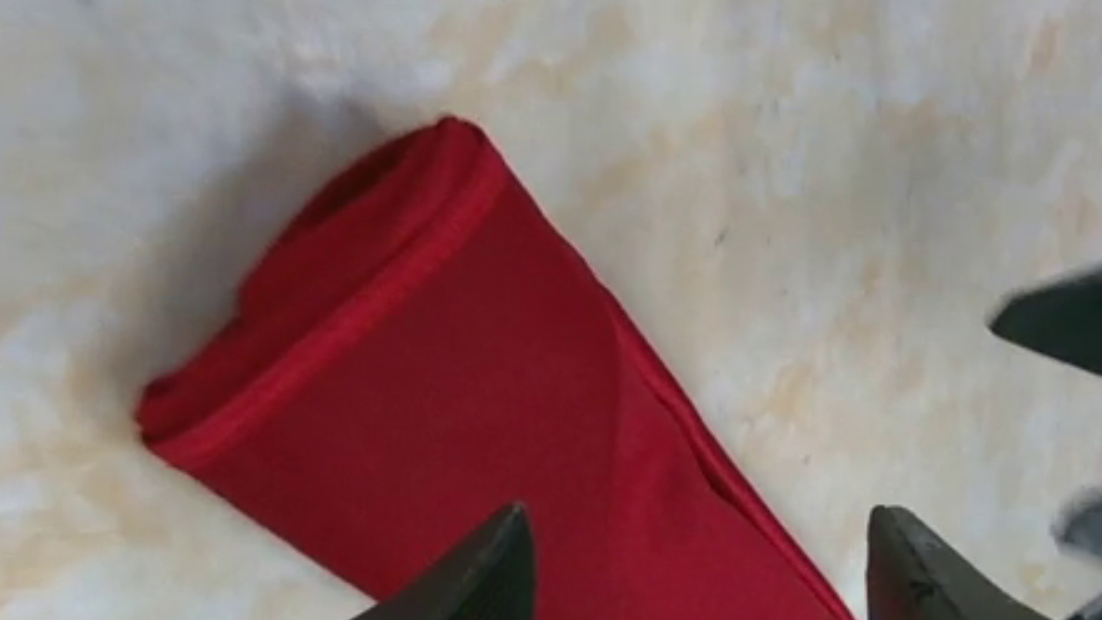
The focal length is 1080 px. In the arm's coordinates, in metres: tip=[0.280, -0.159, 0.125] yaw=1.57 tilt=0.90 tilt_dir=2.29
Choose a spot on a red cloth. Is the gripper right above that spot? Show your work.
Red cloth: at (431, 383)
Where the gripper would land: (385, 387)
Offset right in the picture ≈ 0.010 m
Offset up in the picture ≈ -0.002 m
Picture right, in the arm's axes = (cos(yaw), sin(yaw)) = (cos(1.57), sin(1.57)) = (0.001, 1.000)
Picture up, in the arm's axes = (-sin(yaw), cos(yaw)) = (-1.000, 0.001)
Move = offset right · picture right + offset up · picture up = 0.010 · (0.001, 1.000) + (-0.002) · (-1.000, 0.001) = (0.002, 0.010) m
New position = tip + move = (0.280, -0.159) + (0.002, 0.010) = (0.282, -0.149) m
Distance to move = √(0.002² + 0.010²) = 0.010 m
Lined up (within 0.02 m)? 0.010 < 0.02, so yes
